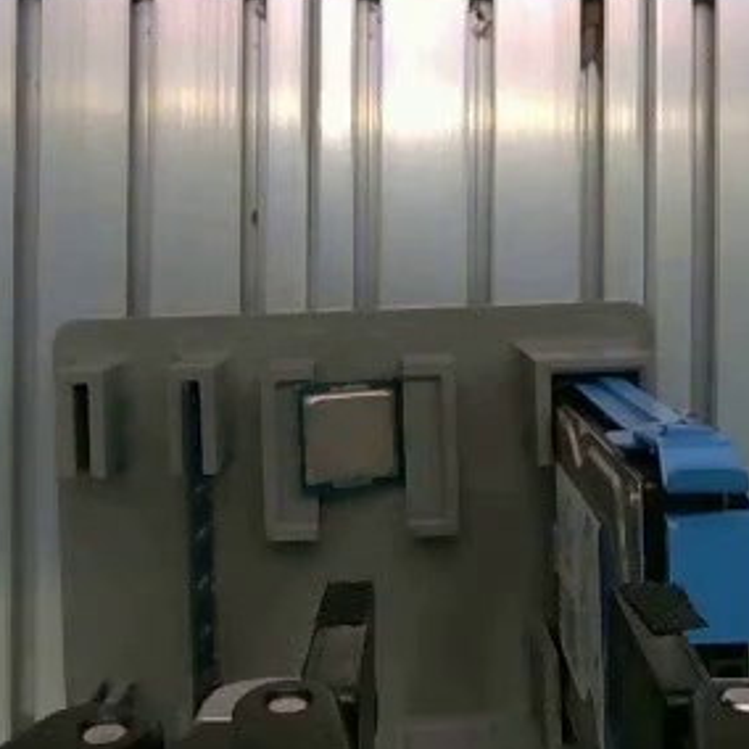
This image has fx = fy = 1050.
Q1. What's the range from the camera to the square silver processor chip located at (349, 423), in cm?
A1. Looks like 35.2cm.

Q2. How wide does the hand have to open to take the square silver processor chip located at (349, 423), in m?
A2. Approximately 0.032m.

